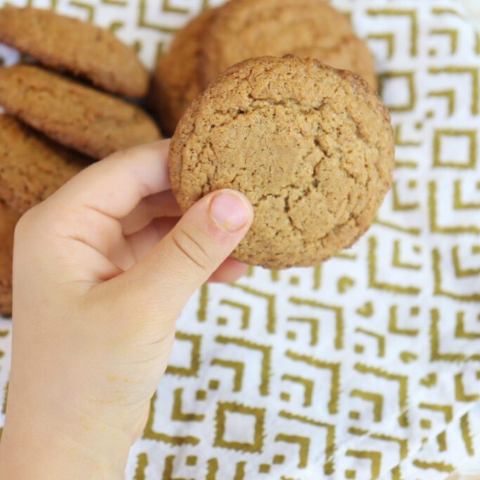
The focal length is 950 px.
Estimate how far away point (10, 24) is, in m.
0.34
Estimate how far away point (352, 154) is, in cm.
27.2
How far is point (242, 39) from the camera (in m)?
0.37
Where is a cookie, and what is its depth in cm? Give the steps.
Position in the image: (287, 157)
Edge pixels: (188, 109), (382, 198)
Span in the image = sqrt((382 - 188)**2 + (198 - 109)**2) = 213 px
True span ~ 6.1 cm
Distance = focal length * true span / span in the image = 950 * 6.1 / 213 = 27.2 cm
